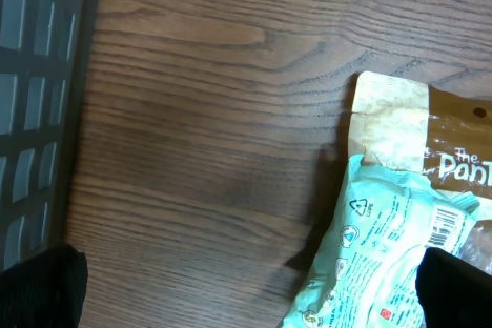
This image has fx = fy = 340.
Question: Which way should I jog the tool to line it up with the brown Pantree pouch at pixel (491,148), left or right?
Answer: right

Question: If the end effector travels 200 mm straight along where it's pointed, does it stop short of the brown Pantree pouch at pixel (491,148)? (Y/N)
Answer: N

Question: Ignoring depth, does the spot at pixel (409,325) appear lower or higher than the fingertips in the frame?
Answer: lower

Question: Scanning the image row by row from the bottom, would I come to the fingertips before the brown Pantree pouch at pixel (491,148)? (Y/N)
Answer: Y

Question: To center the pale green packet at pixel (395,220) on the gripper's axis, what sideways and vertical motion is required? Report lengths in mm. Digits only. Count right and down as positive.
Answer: [81, 44]

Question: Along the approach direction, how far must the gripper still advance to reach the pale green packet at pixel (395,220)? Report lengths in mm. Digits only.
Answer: 74

